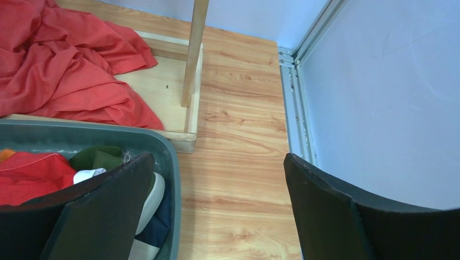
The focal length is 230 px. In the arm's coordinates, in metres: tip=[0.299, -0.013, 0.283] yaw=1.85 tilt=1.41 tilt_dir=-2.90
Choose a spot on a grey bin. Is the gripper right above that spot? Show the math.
Grey bin: at (34, 136)
Spot straight below the gripper: (182, 223)
Error right in the image: about -0.236 m
Error up in the image: about 0.106 m
Image right, in the arm's axes = (cos(yaw), sin(yaw)) = (cos(1.85), sin(1.85)) = (-0.276, 0.961)
Image up, in the arm's axes = (-sin(yaw), cos(yaw)) = (-0.961, -0.276)
Move = error right * image right + error up * image up = -0.236 * (-0.276, 0.961) + 0.106 * (-0.961, -0.276) = (-0.037, -0.256) m
Target = tip + move = (0.299, -0.013) + (-0.037, -0.256) = (0.262, -0.269) m
Distance to move = sqrt((-0.037)^2 + (-0.256)^2) = 0.259 m
Lined up (within 0.02 m)? 0.259 >= 0.02, so no
